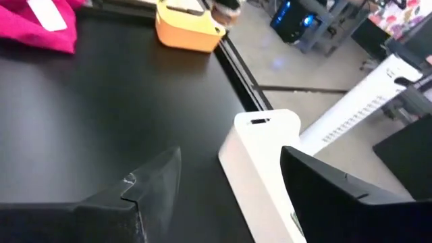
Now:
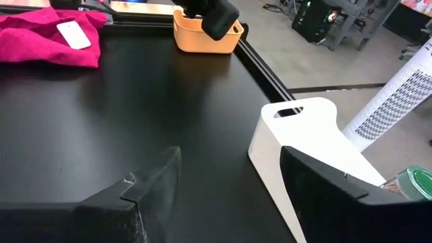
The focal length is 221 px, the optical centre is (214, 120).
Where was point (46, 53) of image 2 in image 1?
[16, 32]
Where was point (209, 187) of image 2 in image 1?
[180, 186]
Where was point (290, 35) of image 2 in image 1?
[267, 32]
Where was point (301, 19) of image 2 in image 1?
[279, 19]
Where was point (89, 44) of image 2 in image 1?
[65, 26]
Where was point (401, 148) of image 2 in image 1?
[349, 151]
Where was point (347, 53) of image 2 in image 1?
[317, 58]
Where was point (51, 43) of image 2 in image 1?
[22, 21]
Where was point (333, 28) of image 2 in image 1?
[308, 31]
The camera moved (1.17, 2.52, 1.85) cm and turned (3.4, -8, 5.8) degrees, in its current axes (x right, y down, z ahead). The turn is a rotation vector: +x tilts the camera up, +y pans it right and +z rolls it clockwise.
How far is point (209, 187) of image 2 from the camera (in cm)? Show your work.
Match in image 1: (180, 186)
Lens distortion: small
With the camera's turn undone = (180, 186) rotated by (-3.4, 8, -5.8) degrees = (218, 201)
Disparity in y = 201 - 187 = 14 px
Pixels from centre = 201 - 120 = 81 px
Depth = (focal length * move down - pixels from centre * move ahead) / disparity = (221 * 2.52 - 81 * 1.85) / 14 = (556.92 - 149.85) / 14 = 407.07 / 14 = 29.1 cm
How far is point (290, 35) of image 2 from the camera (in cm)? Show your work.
Match in image 1: (267, 32)
Lens distortion: small
With the camera's turn undone = (267, 32) rotated by (-3.4, 8, -5.8) degrees = (290, 37)
Disparity in y = 37 - 35 = 2 px, too small to triangulate
Depth by eye ~ 301.7 cm
